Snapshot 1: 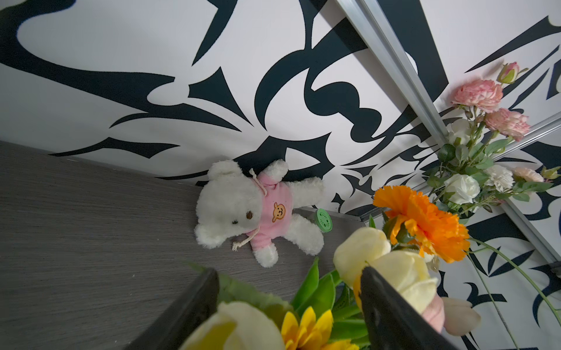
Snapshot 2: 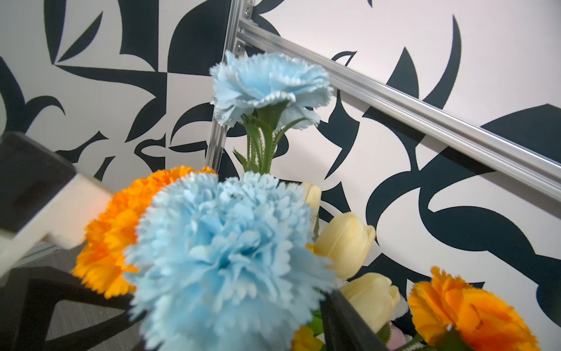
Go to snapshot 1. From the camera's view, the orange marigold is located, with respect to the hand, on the right.
